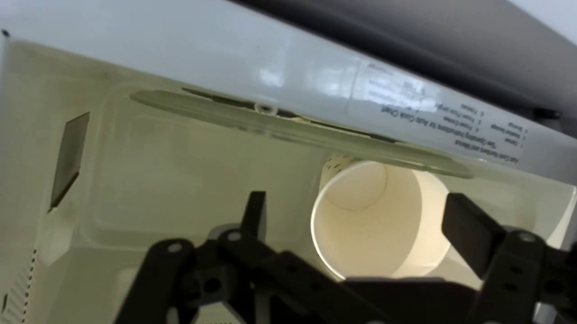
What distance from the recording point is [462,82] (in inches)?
7.87

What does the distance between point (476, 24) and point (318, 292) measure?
0.364 ft

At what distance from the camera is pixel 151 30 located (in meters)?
0.103

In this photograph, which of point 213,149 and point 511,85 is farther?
point 213,149

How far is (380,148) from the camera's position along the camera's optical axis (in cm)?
17.7

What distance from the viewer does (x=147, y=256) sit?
10.1cm

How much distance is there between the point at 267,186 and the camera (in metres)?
0.455

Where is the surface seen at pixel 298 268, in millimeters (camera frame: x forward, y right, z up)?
(89, 2, -28)

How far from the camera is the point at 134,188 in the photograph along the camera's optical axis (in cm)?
38.1

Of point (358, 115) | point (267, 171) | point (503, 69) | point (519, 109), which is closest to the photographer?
point (358, 115)

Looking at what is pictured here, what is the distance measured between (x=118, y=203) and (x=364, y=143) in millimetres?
317

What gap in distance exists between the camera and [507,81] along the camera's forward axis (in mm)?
182

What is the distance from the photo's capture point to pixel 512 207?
0.849ft

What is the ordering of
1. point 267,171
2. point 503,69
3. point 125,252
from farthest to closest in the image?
point 267,171, point 125,252, point 503,69

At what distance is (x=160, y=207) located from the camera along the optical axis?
399mm

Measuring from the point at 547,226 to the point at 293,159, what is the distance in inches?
11.50

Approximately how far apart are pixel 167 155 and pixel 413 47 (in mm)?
309

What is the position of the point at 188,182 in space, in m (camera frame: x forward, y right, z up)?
(0.405, -0.126, -0.024)

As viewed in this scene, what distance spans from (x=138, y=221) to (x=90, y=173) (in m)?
0.078

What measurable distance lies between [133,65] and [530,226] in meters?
0.277

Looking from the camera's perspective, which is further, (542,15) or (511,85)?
(511,85)

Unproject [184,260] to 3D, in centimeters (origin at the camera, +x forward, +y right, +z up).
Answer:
(9.8, -3.2, -2.9)

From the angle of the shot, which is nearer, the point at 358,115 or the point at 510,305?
the point at 510,305
